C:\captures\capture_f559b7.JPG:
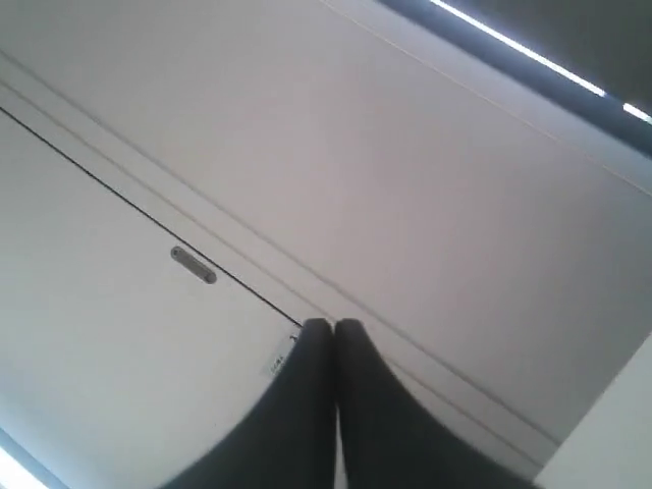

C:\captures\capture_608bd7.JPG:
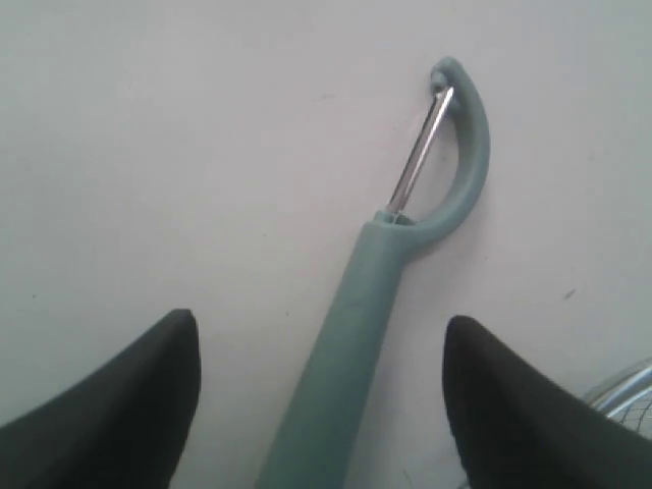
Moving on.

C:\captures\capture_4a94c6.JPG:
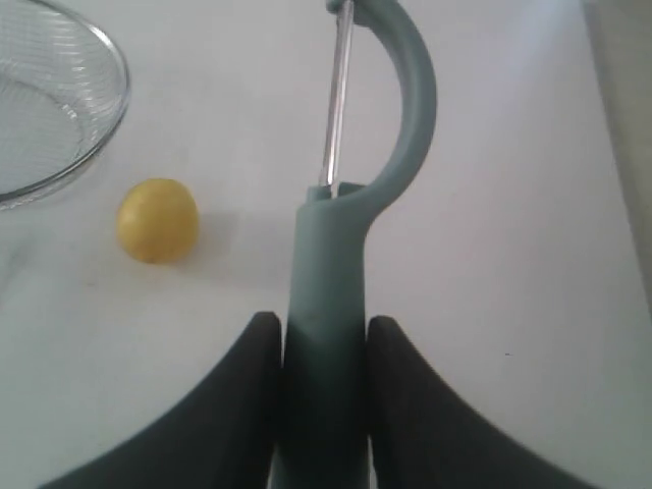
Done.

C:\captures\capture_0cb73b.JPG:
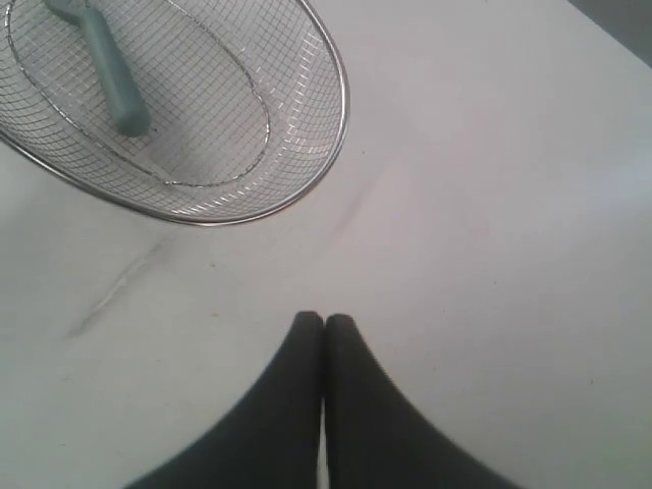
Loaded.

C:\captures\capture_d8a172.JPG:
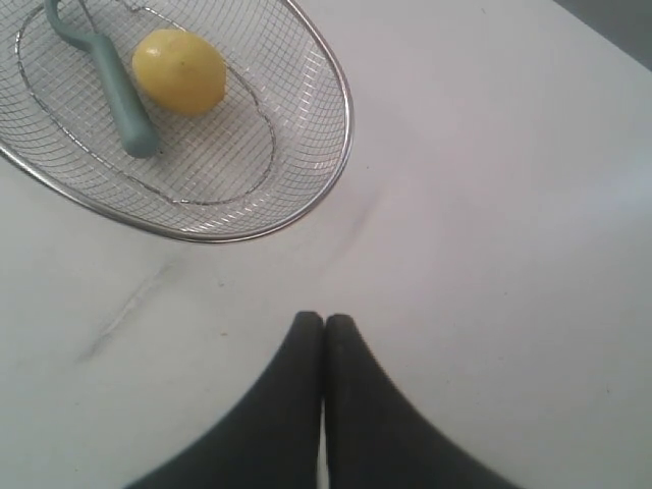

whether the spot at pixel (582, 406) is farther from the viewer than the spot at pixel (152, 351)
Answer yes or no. yes
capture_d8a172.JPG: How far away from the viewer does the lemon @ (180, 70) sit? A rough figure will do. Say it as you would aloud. thirty-five centimetres
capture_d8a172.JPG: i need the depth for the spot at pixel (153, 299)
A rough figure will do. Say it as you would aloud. thirty-four centimetres
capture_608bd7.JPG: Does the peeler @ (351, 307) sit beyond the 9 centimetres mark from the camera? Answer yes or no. yes
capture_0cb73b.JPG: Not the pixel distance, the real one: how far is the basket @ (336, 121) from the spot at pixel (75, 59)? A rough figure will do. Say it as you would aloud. twenty centimetres
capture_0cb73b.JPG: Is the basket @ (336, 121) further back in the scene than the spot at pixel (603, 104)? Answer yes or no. no
